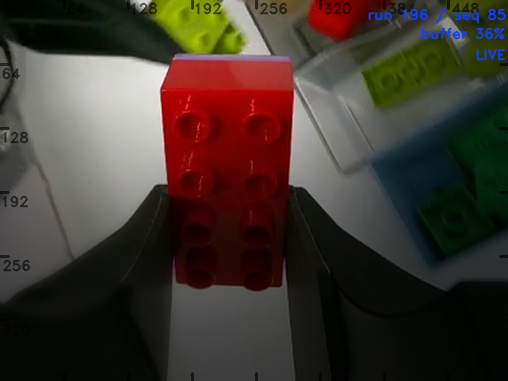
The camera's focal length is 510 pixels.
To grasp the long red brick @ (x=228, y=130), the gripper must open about 0.03 m.
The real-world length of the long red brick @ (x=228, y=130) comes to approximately 0.06 m.
